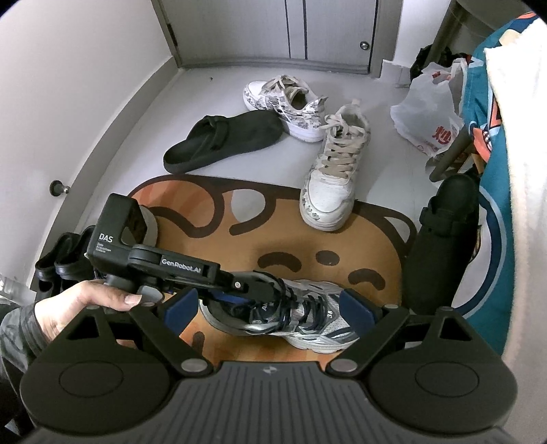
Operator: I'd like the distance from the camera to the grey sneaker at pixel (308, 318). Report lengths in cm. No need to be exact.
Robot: 33 centimetres
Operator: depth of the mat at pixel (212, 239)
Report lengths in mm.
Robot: 490 millimetres
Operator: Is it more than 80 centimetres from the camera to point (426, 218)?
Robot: no
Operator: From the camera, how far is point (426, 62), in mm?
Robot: 528 millimetres
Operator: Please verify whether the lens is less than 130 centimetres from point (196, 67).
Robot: yes
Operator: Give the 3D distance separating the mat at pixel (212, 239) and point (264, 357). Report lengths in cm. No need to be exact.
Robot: 24 centimetres
